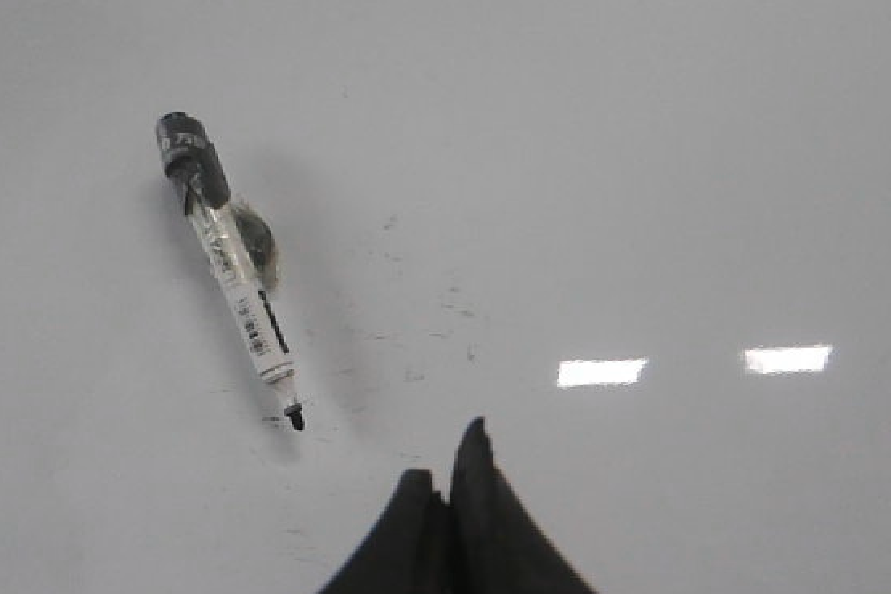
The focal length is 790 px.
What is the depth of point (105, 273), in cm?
34.6
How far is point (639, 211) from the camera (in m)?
0.332
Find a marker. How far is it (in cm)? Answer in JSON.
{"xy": [233, 260], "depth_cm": 31.8}
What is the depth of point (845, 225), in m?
0.325
